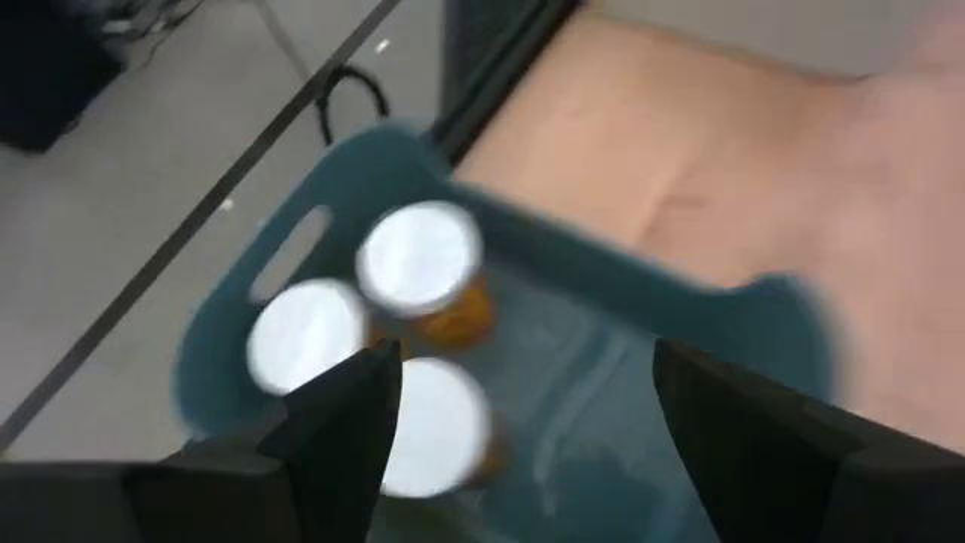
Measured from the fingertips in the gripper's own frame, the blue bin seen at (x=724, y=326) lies 8.1 centimeters right, 2.7 centimeters down and 7.4 centimeters forward.
